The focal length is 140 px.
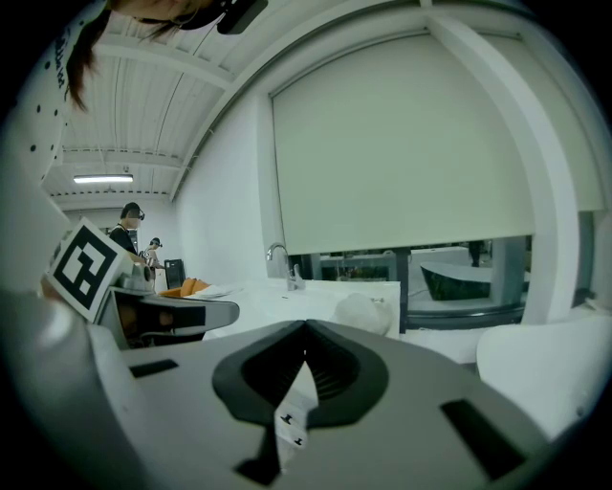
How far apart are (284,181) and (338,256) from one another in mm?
887

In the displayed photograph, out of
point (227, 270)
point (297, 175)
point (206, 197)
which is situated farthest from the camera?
point (206, 197)

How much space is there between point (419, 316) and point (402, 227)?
601 millimetres

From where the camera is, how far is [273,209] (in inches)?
40.56

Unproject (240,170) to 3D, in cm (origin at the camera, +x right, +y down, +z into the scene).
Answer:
(-54.4, -61.6, 104.5)

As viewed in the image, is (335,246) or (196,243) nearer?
(335,246)

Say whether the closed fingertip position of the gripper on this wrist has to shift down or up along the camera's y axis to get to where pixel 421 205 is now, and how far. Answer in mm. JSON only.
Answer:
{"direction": "up", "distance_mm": 244}

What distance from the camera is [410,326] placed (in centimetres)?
68.6

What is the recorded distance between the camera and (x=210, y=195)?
1.423 metres

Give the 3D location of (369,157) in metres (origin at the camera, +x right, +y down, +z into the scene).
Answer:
(0.336, -0.475, 0.669)

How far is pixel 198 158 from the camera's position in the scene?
5.783ft

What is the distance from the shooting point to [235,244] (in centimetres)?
114.5

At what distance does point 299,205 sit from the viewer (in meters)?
0.954

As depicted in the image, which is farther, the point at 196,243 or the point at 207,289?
the point at 196,243

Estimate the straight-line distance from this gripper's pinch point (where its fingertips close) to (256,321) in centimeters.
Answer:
64.6

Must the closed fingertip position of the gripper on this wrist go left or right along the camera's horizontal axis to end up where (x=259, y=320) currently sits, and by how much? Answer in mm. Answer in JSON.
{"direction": "left", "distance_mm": 224}

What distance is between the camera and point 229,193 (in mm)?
1155

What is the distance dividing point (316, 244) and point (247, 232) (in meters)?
0.528

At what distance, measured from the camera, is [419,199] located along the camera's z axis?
22.16 inches

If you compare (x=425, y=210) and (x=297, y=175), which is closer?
(x=425, y=210)

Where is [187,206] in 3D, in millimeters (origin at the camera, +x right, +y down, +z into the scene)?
(-2107, -703, 2084)

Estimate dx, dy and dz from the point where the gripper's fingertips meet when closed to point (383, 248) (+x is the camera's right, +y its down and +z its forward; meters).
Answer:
(0.401, -0.041, 0.581)

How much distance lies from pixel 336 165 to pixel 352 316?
0.795 meters

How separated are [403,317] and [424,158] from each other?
83.6cm

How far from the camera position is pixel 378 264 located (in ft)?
4.118

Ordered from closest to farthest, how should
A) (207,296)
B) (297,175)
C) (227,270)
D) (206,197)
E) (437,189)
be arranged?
(437,189) < (207,296) < (297,175) < (227,270) < (206,197)

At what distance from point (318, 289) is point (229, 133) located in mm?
1695
